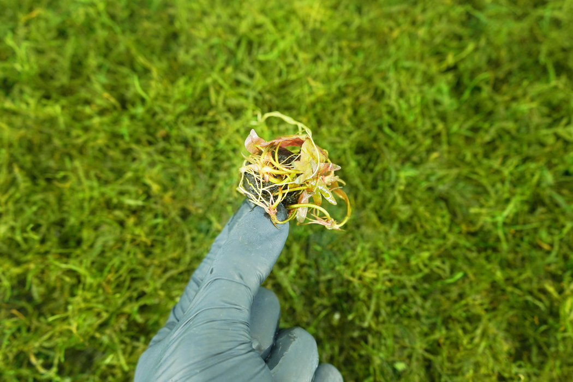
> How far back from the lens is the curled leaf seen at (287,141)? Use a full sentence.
The camera depth at the curled leaf seen at (287,141) is 14.3 cm.
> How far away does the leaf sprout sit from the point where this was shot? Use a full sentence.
Along the camera's viewing axis, the leaf sprout is 13.3 cm out.
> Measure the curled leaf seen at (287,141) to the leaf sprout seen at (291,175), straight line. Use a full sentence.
The estimated distance from the leaf sprout seen at (291,175) to the curled leaf seen at (287,141) is 1.8 cm.
